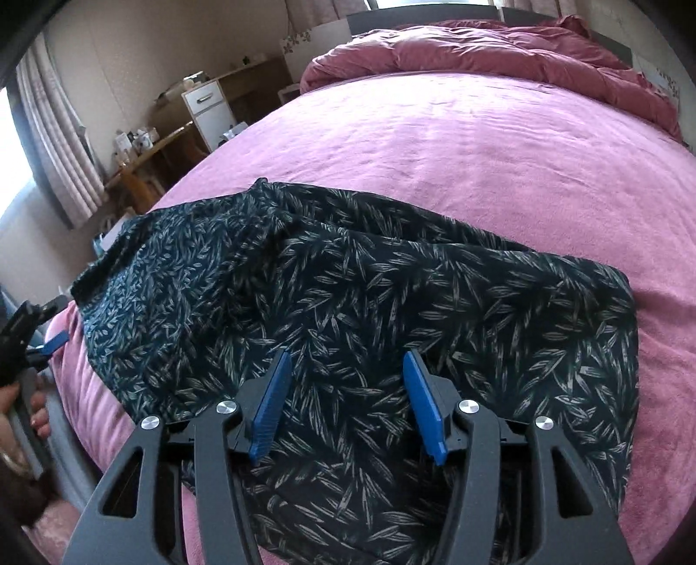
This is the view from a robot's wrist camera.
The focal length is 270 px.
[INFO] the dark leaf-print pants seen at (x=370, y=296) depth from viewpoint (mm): 152
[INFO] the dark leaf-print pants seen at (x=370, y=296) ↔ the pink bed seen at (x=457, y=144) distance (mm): 214
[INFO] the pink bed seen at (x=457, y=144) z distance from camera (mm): 241
